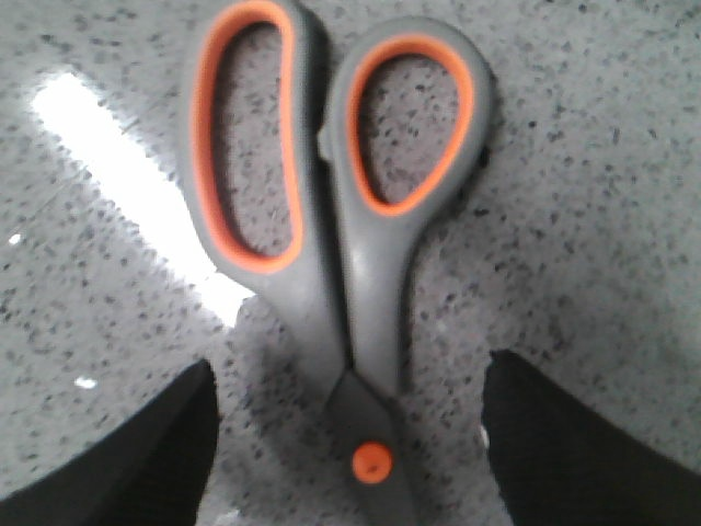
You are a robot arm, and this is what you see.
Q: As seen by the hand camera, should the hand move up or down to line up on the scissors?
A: up
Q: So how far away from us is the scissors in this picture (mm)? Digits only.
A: 135
